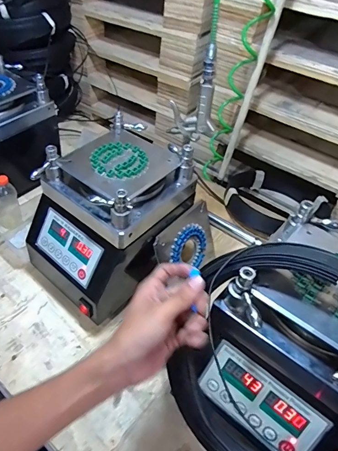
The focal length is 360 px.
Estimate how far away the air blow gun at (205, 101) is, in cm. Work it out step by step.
Endpoints: (211, 42), (209, 137)
True size ≈ 17.7 cm
Size in the image = √((211 - 209)² + (137 - 42)²) = 95 px
Depth = focal length · true size / size in the image = 360 · 17.7 / 95 = 67.1 cm
